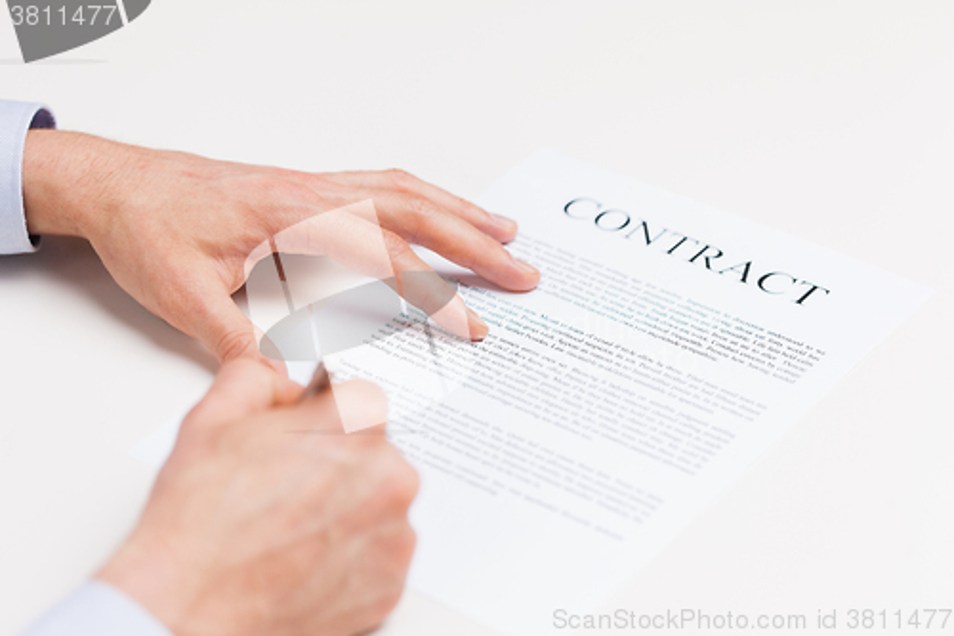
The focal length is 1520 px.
[INFO] the contract document at pixel (605, 386) to the surface at (445, 136) straight line: 24.3 centimeters
[INFO] the surface at (613, 545) to the surface at (874, 413) dist: 13.7 centimeters
[INFO] camera depth of the contract document at pixel (605, 386): 64.5 centimeters
[INFO] viewer distance to the surface at (945, 381): 65.6 centimeters
[INFO] distance camera to the surface at (445, 136): 83.7 centimeters
[INFO] the surface at (874, 413) range from camera: 64.0 centimeters
